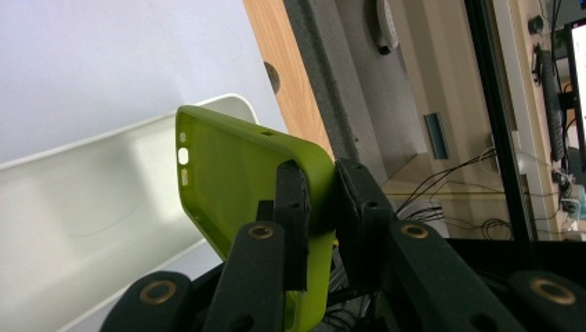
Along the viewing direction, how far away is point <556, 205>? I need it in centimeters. 114.0 cm.
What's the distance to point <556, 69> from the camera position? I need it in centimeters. 127.4 cm.
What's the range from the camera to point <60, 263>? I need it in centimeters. 23.5 cm.
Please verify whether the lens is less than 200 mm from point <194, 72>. Nope.
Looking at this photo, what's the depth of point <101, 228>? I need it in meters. 0.256 m.
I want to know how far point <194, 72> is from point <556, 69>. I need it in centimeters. 158.6 cm.
